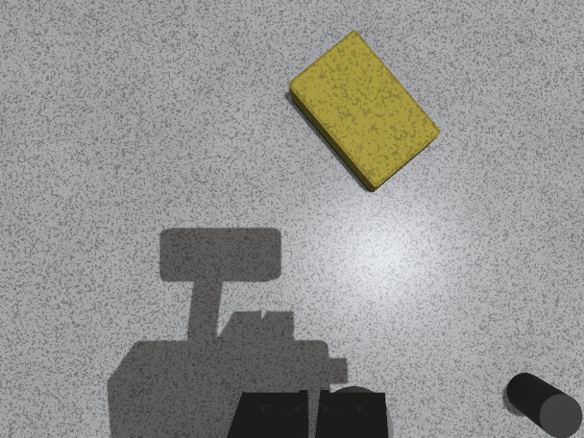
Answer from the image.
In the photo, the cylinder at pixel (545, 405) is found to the right of the gripper.
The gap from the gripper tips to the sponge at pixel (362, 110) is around 9.8 inches.
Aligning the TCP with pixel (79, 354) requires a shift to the left.
